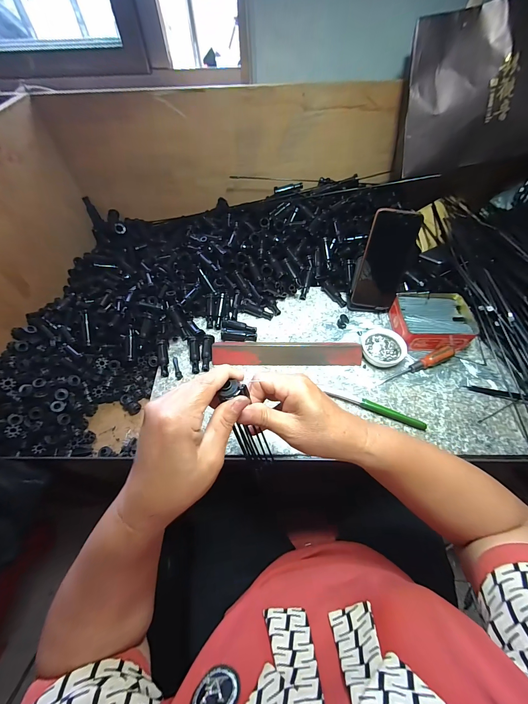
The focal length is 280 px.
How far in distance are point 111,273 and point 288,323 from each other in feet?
1.454

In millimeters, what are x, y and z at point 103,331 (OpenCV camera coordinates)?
(-293, -37, 509)

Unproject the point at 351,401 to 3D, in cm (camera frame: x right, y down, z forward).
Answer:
(14.1, 8.0, 44.9)

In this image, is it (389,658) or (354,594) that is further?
(354,594)

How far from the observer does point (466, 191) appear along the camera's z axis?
2.105 ft

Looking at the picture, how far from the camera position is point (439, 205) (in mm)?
612

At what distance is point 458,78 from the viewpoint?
465mm

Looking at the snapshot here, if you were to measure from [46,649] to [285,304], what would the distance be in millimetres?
540

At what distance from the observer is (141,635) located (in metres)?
0.266

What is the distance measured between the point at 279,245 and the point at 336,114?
0.288 metres

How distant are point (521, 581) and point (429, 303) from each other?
1.405 feet

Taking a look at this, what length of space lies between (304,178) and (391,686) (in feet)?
2.553

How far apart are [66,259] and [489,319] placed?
0.874m

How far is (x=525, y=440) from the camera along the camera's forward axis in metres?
0.412

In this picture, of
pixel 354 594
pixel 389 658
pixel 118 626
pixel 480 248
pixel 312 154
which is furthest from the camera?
pixel 312 154

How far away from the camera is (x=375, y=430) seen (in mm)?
265

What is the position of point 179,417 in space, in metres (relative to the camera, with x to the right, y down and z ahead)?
(-0.058, 0.045, 0.191)

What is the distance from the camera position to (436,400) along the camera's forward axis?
451 millimetres

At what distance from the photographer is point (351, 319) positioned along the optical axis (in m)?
0.558

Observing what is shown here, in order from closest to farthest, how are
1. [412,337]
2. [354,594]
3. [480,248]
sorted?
[354,594] < [412,337] < [480,248]

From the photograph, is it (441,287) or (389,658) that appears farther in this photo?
(441,287)

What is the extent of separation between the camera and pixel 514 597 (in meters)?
0.216
